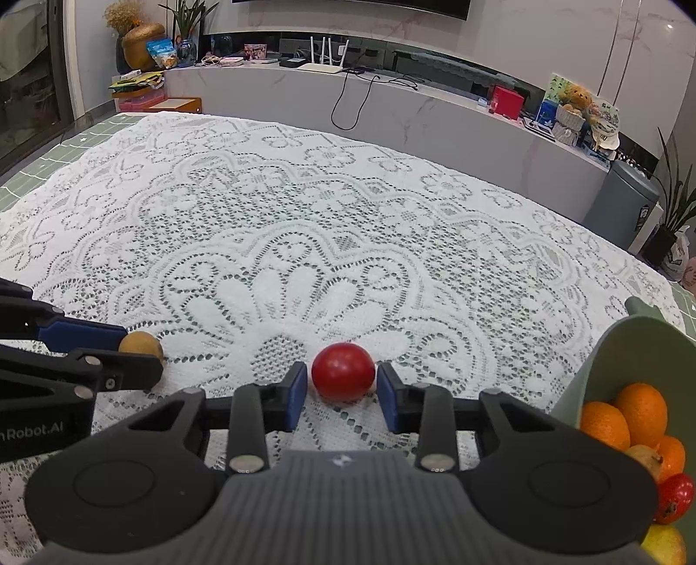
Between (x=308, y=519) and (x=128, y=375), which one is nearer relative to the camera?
(x=308, y=519)

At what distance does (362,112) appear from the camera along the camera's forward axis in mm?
1295

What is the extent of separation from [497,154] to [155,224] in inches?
53.86

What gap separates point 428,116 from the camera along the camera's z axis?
1.206 metres

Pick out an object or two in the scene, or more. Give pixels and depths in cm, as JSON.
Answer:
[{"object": "green bowl", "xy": [609, 348], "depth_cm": 11.3}, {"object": "counter", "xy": [305, 196], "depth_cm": 29.3}, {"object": "red fruit", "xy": [344, 370], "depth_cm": 14.1}]

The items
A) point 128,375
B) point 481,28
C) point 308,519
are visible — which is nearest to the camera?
point 308,519

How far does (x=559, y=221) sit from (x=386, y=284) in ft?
0.910

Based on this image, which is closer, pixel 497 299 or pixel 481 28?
pixel 497 299

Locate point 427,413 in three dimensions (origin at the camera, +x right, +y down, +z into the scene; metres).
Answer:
(0.023, 0.033, 0.082)

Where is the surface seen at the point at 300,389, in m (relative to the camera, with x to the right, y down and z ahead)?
(-0.016, 0.037, 0.121)

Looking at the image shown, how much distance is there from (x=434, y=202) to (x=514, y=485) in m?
0.301

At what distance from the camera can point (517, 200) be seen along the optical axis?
347 millimetres

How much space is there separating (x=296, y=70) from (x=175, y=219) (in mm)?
1386

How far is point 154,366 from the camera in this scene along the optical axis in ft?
0.459

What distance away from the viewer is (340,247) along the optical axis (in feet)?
0.803

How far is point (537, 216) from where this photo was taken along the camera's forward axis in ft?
1.086

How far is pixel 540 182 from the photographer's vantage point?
1188 millimetres

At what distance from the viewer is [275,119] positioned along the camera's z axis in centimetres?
145.2
